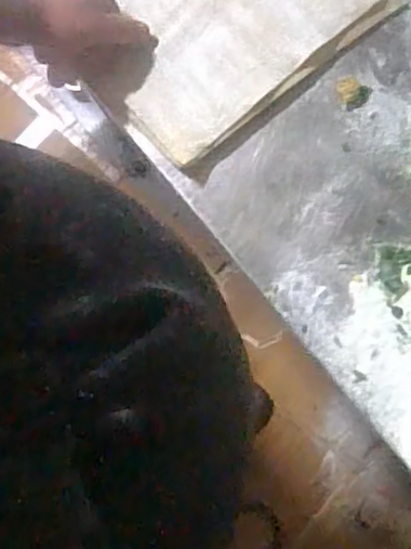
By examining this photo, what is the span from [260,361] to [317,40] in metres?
0.82

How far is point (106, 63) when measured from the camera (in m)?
0.61

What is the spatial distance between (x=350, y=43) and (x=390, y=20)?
47 millimetres

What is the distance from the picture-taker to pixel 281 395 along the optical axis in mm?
1333

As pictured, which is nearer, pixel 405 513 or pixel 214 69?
pixel 214 69

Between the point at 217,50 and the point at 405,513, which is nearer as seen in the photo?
the point at 217,50

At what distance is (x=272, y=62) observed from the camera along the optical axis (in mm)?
610

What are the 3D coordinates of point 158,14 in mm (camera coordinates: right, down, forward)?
(-44, -247, 634)

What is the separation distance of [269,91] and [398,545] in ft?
3.12

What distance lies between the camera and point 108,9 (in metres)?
0.59

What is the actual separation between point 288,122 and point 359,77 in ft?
0.27

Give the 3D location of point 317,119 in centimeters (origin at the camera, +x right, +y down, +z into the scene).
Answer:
(10.5, -14.5, 61.8)

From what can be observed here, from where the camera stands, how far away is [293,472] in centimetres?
132.1

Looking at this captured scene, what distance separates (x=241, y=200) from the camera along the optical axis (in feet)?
2.03

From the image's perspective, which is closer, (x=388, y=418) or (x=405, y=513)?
(x=388, y=418)

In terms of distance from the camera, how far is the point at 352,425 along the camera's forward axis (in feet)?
4.24

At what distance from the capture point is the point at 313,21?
0.61 m

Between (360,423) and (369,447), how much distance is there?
0.147 ft

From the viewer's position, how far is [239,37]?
62.2 centimetres

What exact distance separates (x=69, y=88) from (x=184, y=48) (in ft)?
0.36

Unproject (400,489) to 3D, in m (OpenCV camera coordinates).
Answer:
(0.359, 0.390, 1.255)
